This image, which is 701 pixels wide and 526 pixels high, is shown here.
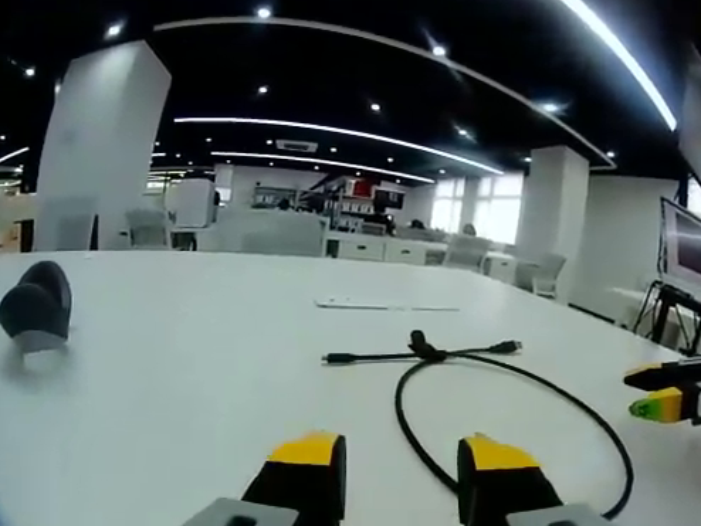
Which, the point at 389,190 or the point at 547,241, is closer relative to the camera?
the point at 547,241

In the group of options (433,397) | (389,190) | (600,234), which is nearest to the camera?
(433,397)

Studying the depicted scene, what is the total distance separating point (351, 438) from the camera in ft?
0.64

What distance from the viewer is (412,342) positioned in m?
0.39

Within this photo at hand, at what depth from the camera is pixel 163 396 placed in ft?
0.69

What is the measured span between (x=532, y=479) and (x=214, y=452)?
19.2 cm

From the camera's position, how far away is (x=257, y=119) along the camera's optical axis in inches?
178.26

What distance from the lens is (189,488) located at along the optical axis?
0.12 m

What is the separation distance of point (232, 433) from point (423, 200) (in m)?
6.42

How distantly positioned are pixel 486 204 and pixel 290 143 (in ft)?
14.41

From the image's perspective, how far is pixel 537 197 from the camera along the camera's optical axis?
401.9cm

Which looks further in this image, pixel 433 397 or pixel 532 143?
pixel 532 143

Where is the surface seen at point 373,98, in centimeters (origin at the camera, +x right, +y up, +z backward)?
(25.8, 242.5, -393.2)

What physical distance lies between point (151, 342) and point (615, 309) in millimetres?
5437

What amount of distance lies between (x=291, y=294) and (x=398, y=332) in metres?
0.25

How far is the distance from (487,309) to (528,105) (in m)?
3.43

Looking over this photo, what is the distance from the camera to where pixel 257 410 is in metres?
0.22

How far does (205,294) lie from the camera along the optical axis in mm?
522

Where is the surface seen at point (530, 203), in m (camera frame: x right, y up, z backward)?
(2.847, 1.041, -4.167)

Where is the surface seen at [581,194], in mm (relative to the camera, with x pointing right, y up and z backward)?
(3546, 1199, -3617)

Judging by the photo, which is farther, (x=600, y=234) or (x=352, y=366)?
(x=600, y=234)

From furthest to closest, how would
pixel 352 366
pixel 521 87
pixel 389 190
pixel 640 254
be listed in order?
pixel 389 190 → pixel 640 254 → pixel 521 87 → pixel 352 366

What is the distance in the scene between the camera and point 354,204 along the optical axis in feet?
19.14
